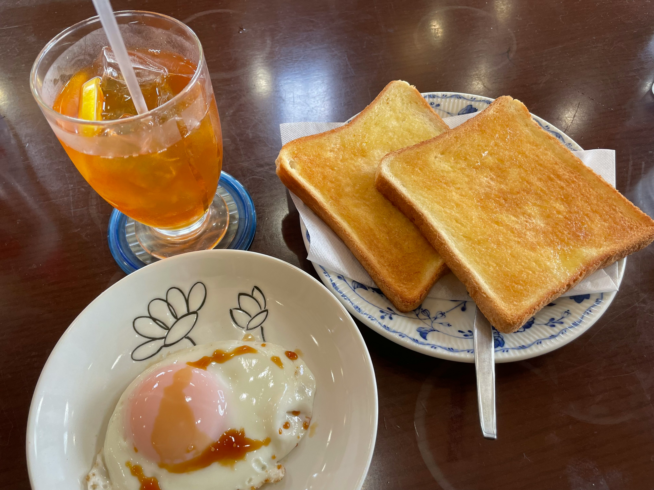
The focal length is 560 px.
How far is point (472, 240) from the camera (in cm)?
34.9
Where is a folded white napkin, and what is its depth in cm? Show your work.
Position in the image: (446, 285)
Opposite edges: (300, 214), (617, 266)
Apparent size = √((617 - 300)² + (266 - 214)²) = 321 px
Actual size ≈ 20.0 cm
Depth = focal length × actual size / apparent size = 560 × 20.0 / 321 = 34.9 cm
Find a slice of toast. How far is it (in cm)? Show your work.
Position in the image: (357, 196)
Opposite edges: (353, 120), (400, 310)
Apparent size = √((400 - 353)² + (310 - 120)²) = 196 px
Actual size ≈ 13.2 cm
Depth = focal length × actual size / apparent size = 560 × 13.2 / 196 = 37.7 cm
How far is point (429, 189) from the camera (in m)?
0.371
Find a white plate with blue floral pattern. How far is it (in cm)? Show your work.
Position in the image: (457, 317)
Opposite edges: (305, 246), (596, 319)
Apparent size = √((596 - 305)² + (319 - 246)²) = 300 px
Actual size ≈ 17.2 cm
Depth = focal length × actual size / apparent size = 560 × 17.2 / 300 = 32.1 cm
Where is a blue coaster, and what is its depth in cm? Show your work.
Position in the image: (231, 238)
Opposite edges: (109, 249), (253, 208)
Apparent size = √((253 - 109)² + (249 - 208)²) = 150 px
Actual size ≈ 9.8 cm
Depth = focal length × actual size / apparent size = 560 × 9.8 / 150 = 36.6 cm
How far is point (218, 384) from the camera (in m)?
0.281
